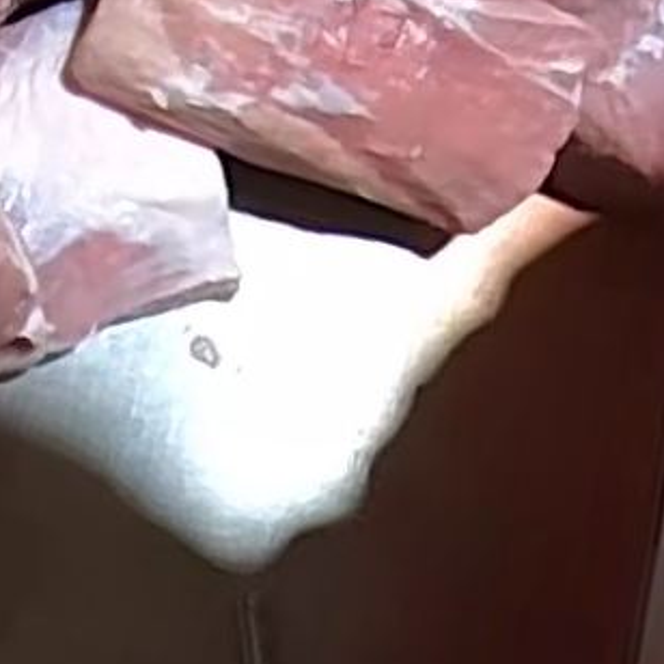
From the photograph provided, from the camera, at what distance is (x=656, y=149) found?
0.569 m

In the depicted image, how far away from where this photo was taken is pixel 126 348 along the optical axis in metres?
0.587

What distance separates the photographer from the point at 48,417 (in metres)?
0.577

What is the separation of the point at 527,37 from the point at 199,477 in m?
0.217

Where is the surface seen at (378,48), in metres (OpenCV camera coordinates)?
(0.017, -0.104, 0.518)

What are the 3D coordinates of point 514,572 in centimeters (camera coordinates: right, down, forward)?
(9.7, 12.8, 81.4)

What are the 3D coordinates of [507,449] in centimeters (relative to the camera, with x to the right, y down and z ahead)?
(9.0, 6.0, 77.4)

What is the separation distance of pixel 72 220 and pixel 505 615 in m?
0.398

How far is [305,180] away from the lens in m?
0.568

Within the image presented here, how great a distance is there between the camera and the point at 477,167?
54.4cm

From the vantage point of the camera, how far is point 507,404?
2.479ft

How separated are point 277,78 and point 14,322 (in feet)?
0.433

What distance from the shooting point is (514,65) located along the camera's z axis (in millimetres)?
534

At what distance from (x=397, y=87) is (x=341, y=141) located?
0.095 ft

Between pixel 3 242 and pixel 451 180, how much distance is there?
0.171 meters

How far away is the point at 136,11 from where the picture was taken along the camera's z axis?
0.516 metres

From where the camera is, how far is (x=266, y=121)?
525 mm
